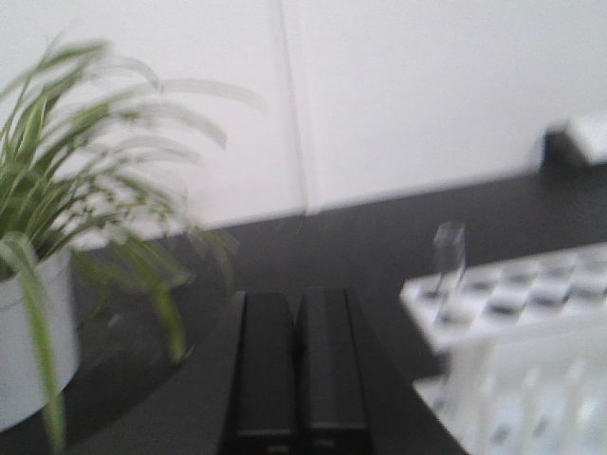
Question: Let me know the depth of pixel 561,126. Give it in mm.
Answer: 861 mm, roughly.

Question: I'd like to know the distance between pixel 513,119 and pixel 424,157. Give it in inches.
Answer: It comes to 6.8 in.

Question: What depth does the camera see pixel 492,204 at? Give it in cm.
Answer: The camera is 75.5 cm from pixel 492,204.

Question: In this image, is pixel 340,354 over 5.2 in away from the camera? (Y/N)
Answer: N

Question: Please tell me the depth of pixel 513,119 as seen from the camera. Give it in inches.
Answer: About 33.3 in.

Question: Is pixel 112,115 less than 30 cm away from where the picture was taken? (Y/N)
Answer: N

